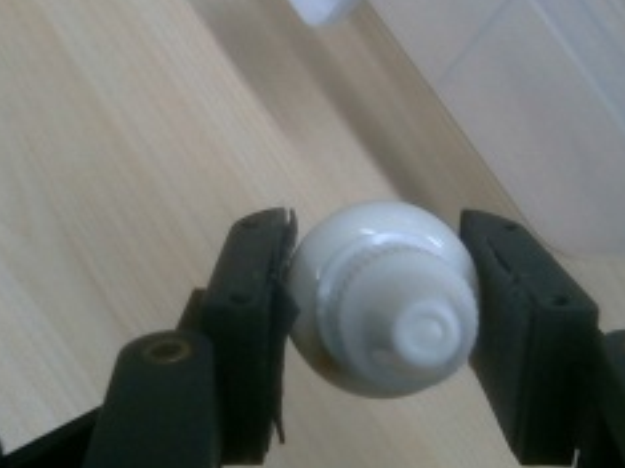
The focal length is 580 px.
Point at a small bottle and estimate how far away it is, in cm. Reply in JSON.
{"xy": [384, 288], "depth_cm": 7.7}
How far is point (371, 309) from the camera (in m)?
0.077
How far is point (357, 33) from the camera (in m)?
0.219
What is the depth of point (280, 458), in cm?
20.4
